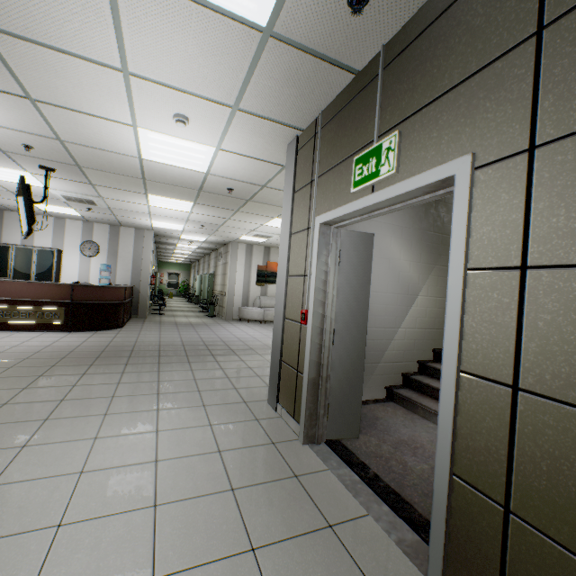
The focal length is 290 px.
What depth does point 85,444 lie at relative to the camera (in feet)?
8.08

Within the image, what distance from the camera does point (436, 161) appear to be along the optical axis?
1628 millimetres

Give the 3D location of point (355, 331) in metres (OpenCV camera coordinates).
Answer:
(0.67, 0.44, 2.89)

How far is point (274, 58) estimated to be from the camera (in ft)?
7.57

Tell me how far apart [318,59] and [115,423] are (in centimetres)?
375

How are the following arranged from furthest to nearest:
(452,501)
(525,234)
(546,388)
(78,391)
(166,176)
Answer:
1. (166,176)
2. (78,391)
3. (452,501)
4. (525,234)
5. (546,388)

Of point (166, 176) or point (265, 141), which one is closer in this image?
point (265, 141)

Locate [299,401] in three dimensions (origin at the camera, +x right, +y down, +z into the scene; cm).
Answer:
(11, 116, 294)

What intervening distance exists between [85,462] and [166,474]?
2.18 feet

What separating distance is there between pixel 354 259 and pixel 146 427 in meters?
2.63

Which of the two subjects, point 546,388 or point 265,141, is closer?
point 546,388

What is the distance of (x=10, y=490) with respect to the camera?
6.19ft

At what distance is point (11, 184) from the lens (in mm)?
6324

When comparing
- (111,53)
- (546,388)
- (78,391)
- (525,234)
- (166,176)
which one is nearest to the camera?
(546,388)

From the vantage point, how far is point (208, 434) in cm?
278

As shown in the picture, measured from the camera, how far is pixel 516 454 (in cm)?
117

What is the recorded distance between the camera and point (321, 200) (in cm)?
281

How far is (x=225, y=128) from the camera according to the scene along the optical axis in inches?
135

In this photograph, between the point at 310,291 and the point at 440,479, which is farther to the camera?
the point at 310,291

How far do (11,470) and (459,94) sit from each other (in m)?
3.77

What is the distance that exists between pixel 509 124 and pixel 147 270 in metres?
11.3

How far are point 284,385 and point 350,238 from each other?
179 cm

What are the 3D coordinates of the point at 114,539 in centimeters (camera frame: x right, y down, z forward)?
(-95, 139, 159)
